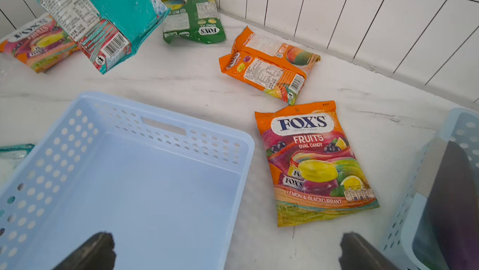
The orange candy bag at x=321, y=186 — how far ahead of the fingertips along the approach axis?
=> 175 millimeters
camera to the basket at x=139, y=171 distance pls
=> 343 millimeters
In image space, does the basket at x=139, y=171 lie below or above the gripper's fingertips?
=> above
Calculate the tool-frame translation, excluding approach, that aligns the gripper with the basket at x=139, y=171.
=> 130 millimeters to the left, 139 millimeters down
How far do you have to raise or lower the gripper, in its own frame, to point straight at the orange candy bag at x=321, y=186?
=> 133 millimeters down
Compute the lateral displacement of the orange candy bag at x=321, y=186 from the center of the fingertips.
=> 124 millimeters to the right
